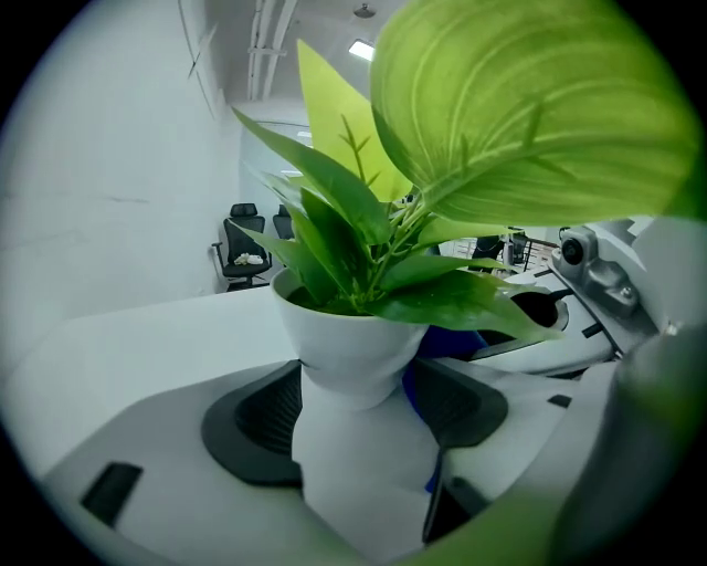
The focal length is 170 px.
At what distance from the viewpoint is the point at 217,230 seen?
1.603 meters

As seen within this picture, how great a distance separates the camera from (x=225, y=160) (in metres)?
1.498

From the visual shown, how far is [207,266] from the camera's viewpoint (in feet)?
4.196

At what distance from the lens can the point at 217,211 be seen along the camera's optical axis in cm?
157.9

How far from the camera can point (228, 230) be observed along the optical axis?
1.682m

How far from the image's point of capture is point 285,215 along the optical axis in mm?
2053

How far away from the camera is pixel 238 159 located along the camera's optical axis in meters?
1.583

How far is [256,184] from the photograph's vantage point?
6.006 ft

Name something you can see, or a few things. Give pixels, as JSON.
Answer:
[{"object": "white pot", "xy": [351, 365]}]

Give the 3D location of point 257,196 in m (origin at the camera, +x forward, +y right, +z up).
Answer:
(1.889, -1.316, 1.128)

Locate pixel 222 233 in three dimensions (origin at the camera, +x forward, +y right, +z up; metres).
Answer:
(1.740, -1.703, 0.599)
